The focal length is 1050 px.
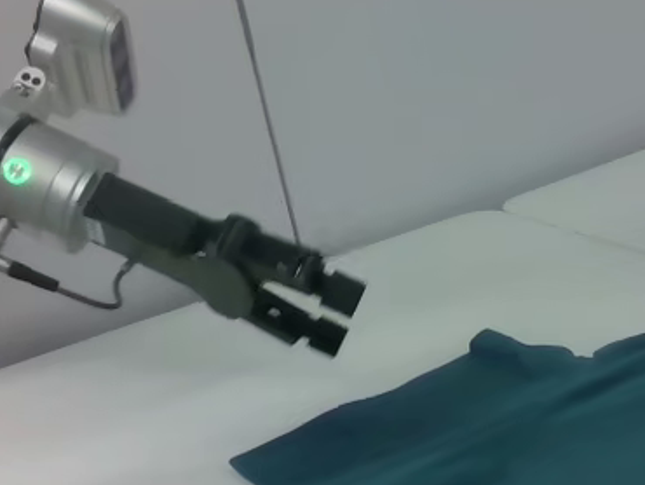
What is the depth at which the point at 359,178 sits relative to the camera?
3.040 feet

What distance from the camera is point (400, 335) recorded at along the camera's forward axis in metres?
0.70

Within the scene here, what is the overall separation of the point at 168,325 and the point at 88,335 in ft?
0.27

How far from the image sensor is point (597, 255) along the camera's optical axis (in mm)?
757

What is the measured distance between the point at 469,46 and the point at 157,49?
272 mm

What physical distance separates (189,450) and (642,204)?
17.04 inches

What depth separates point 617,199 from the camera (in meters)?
0.87

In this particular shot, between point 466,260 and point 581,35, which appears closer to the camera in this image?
point 466,260

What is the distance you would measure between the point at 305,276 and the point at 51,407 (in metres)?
0.30

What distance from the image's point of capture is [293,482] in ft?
1.78

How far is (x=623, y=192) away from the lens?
2.893 feet

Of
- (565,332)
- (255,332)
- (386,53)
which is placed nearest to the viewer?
(565,332)

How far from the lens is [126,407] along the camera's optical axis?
0.69m

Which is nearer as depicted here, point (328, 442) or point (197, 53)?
point (328, 442)

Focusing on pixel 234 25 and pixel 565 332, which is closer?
pixel 565 332

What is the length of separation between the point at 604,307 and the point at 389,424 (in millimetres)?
178

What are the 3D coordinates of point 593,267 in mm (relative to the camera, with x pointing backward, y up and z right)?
(-736, -18, 191)

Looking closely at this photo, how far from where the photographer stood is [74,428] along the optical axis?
0.68 m

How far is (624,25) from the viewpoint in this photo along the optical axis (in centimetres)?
97.4

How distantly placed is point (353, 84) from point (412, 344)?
0.30 m

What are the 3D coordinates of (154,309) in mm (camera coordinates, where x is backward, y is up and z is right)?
(-890, -56, -140)

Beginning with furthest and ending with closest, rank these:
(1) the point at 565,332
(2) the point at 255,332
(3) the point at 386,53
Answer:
(3) the point at 386,53 → (2) the point at 255,332 → (1) the point at 565,332

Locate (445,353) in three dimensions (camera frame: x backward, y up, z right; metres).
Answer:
(-0.659, -0.070, 0.077)
